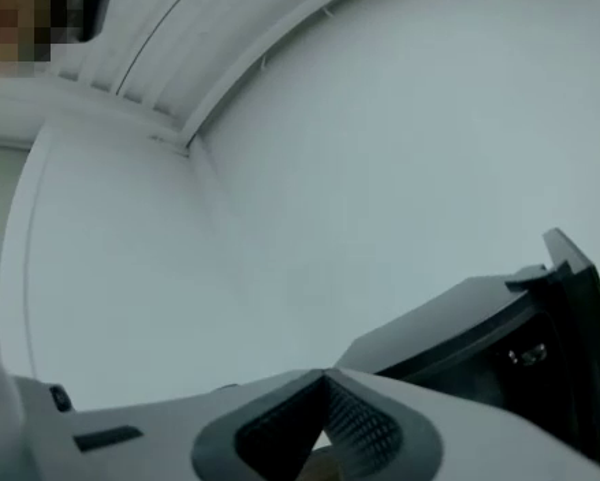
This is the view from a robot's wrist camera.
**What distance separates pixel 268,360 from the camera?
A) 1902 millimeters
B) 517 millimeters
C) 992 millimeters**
C

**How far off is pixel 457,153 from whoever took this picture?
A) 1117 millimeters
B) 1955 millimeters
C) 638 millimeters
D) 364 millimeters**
C

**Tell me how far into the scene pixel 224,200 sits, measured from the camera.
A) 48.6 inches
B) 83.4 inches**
A

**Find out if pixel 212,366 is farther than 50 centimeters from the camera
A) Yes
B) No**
A

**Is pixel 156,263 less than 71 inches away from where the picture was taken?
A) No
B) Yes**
B

